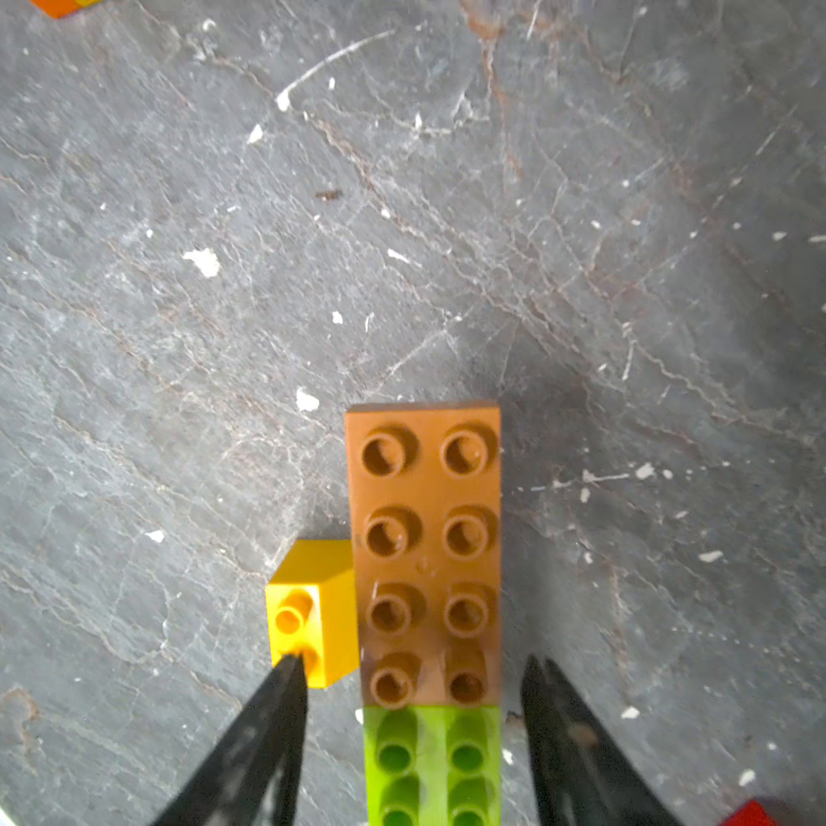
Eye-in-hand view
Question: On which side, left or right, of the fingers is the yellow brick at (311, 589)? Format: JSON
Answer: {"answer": "left"}

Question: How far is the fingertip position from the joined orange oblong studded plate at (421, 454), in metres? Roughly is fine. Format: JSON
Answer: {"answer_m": 0.04}

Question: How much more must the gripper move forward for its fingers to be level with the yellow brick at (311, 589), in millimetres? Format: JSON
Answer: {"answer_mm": 35}

